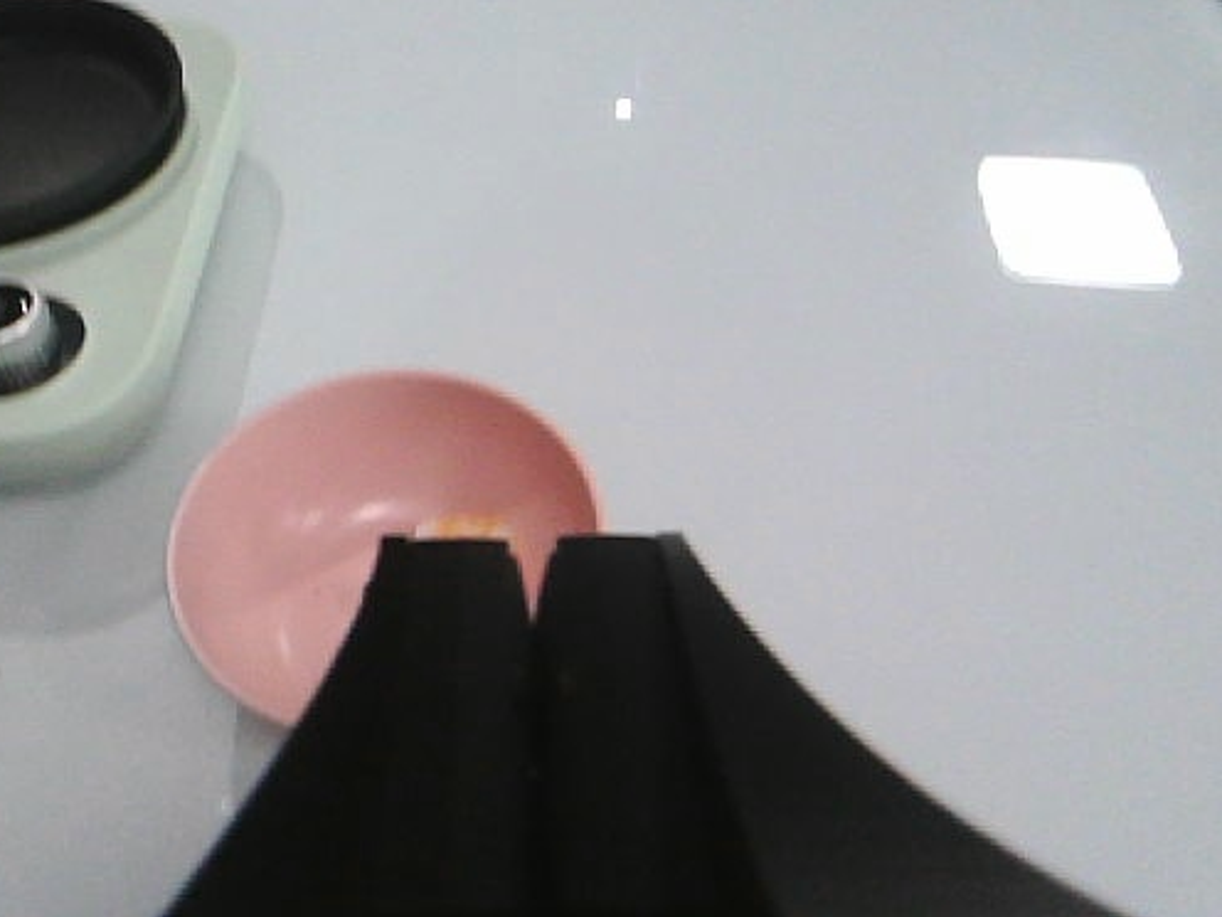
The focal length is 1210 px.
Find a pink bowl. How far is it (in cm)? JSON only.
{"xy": [365, 457], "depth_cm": 43.2}
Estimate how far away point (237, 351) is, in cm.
50.9
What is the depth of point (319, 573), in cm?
42.2
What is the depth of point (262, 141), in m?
0.61
